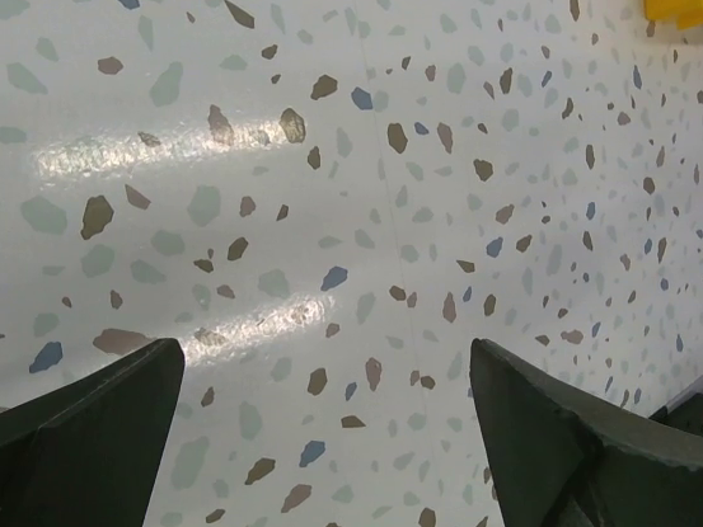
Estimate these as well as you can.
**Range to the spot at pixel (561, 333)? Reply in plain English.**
The depth is 16.0 in.

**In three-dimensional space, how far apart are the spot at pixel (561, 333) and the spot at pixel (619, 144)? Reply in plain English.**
~7.0 in

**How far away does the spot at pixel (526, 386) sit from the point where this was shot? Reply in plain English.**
Its depth is about 4.1 in.

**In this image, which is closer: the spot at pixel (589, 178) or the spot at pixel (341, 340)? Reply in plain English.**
The spot at pixel (341, 340) is in front.

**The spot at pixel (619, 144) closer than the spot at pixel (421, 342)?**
no

